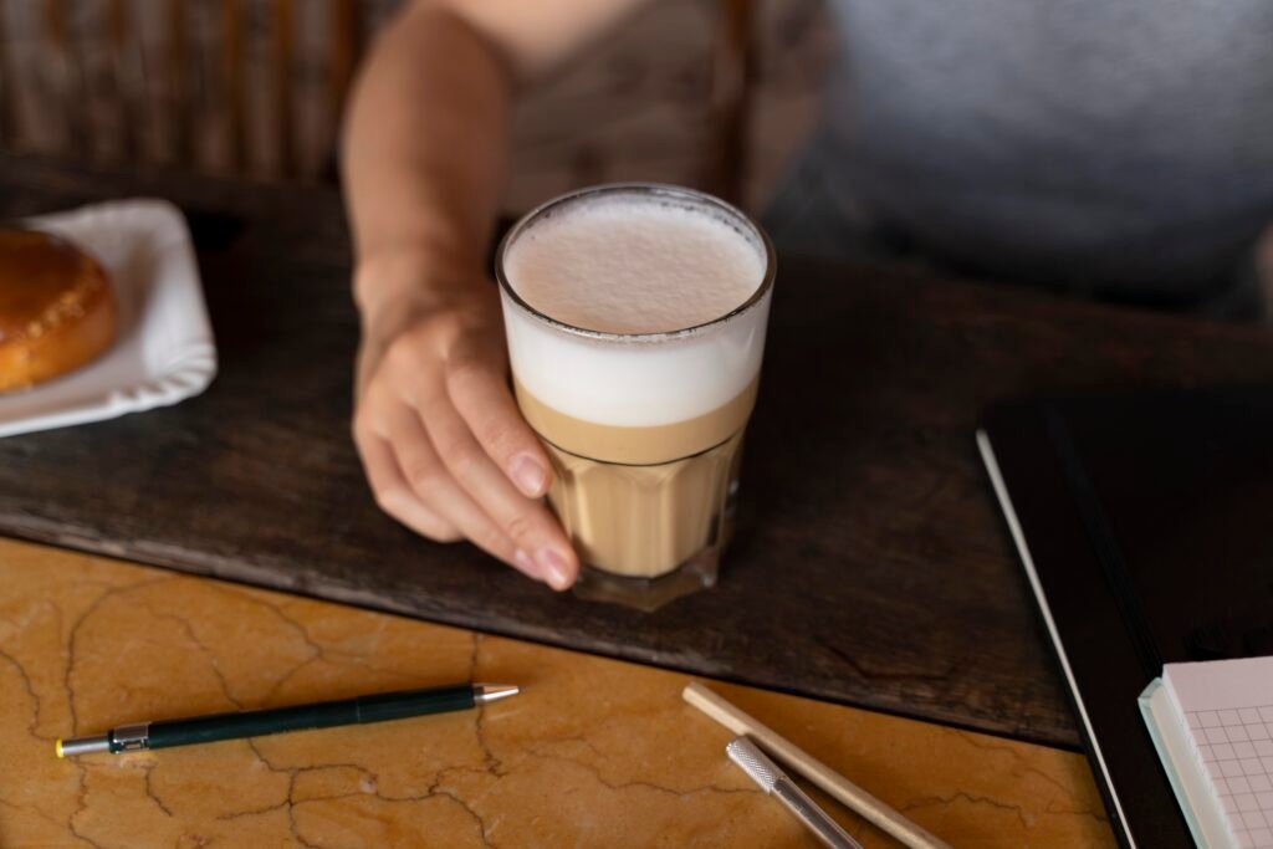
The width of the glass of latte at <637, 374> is 75mm.
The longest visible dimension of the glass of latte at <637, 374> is 131mm.
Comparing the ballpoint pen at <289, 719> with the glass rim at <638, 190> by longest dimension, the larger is the ballpoint pen.
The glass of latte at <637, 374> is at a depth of 480mm.
